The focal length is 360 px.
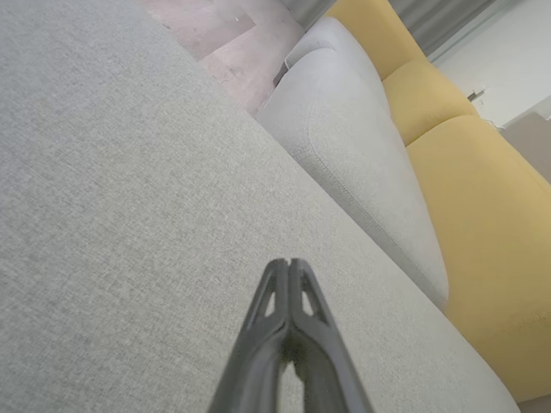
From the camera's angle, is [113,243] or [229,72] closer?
[113,243]

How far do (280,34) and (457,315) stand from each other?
2396mm

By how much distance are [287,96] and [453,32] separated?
318.5cm

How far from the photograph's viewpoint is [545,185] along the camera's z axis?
3.333ft

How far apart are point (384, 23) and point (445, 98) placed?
1.200 m

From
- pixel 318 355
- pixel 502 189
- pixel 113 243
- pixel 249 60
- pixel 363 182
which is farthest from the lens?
pixel 249 60

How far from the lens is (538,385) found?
791 millimetres

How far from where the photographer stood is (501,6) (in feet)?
9.953

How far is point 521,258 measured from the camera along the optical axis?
0.829 meters

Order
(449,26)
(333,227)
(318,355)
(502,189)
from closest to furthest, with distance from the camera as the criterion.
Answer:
(318,355)
(333,227)
(502,189)
(449,26)

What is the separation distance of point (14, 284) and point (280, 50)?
246.8cm

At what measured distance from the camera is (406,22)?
343.9 centimetres

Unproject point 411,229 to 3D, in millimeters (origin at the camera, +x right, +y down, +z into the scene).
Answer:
(306, 52, 794)

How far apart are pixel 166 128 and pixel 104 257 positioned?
0.130m

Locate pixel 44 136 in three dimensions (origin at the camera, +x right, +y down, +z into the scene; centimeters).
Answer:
(-12.4, -3.7, 19.7)

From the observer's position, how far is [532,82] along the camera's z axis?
1916mm

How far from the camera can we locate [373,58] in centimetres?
275.3

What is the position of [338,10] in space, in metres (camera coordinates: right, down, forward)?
(0.471, -1.448, 2.737)

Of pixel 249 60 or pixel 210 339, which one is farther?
pixel 249 60

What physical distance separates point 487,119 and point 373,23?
3.915ft

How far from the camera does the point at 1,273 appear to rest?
145 millimetres

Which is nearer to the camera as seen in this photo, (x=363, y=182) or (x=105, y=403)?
(x=105, y=403)

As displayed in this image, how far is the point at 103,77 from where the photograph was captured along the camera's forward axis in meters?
0.264
